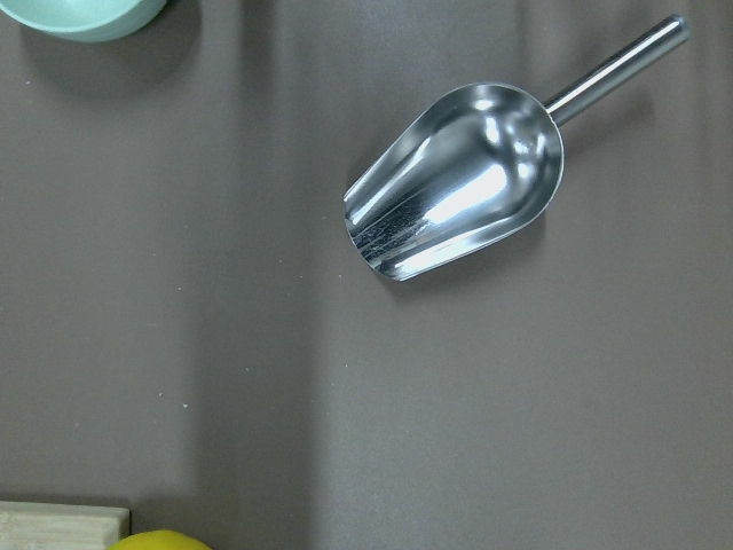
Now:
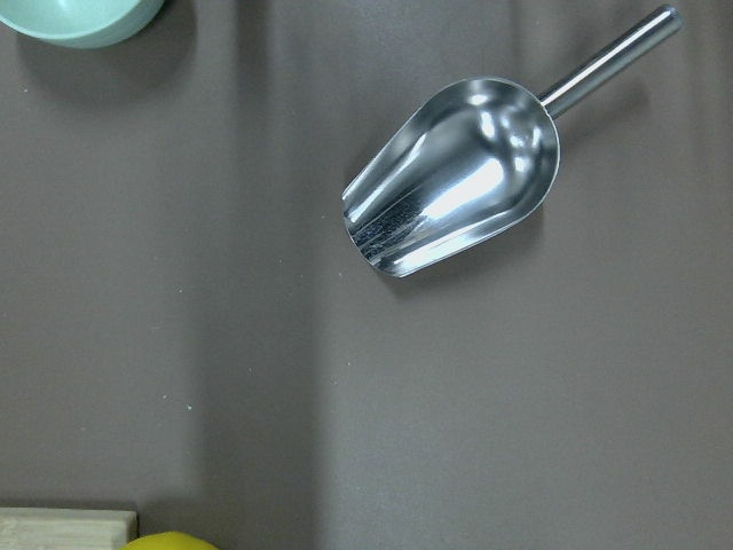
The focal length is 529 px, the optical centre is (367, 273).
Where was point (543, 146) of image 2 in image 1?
[547, 153]
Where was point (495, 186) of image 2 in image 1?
[498, 192]
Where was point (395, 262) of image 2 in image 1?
[396, 266]
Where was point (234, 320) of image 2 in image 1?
[232, 319]
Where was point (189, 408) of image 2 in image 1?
[185, 406]
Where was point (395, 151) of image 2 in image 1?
[399, 154]
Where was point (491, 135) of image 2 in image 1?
[496, 141]
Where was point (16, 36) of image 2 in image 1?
[19, 27]
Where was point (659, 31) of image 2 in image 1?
[666, 41]
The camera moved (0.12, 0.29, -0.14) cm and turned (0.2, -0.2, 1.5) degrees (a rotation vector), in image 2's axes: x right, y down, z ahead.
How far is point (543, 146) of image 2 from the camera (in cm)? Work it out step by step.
In image 1: (547, 153)
Lens distortion: small
Corrected for the turn = (547, 153) rotated by (-0.2, 0.2, -1.5) degrees = (546, 150)
Disparity in y = 150 − 146 = 4 px, too small to triangulate
Depth by eye ≈ 32.6 cm
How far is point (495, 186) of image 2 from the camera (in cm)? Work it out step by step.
In image 1: (498, 192)
Lens distortion: small
Corrected for the turn = (498, 192) rotated by (-0.2, 0.2, -1.5) degrees = (498, 190)
Disparity in y = 190 − 186 = 4 px, too small to triangulate
Depth by eye ≈ 33.9 cm
